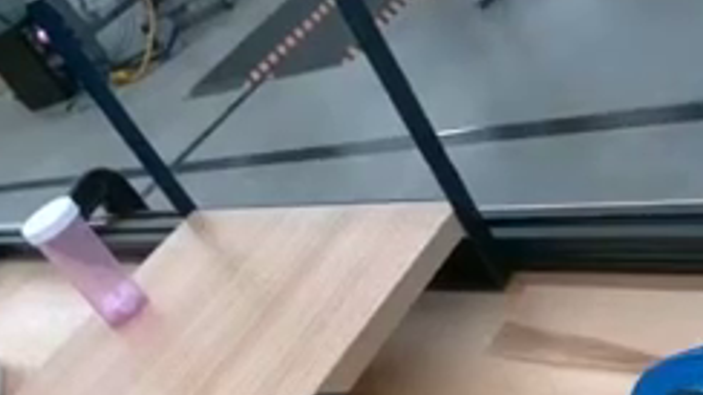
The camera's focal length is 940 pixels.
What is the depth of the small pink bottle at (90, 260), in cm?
44.0
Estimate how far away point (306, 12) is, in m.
4.019
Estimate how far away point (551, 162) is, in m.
2.115
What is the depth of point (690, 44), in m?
2.248
